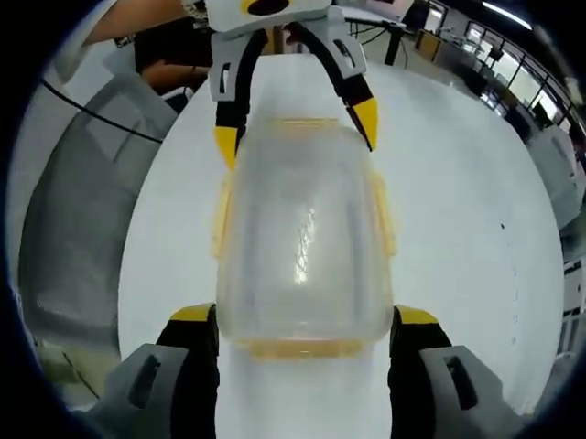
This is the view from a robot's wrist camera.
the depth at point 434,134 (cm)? roughly 25.8cm
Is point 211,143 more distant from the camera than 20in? no
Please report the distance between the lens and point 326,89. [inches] roughly 11.6in
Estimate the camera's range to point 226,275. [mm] roughly 112mm
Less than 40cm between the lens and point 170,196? yes
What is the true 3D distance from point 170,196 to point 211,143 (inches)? roughly 3.8in
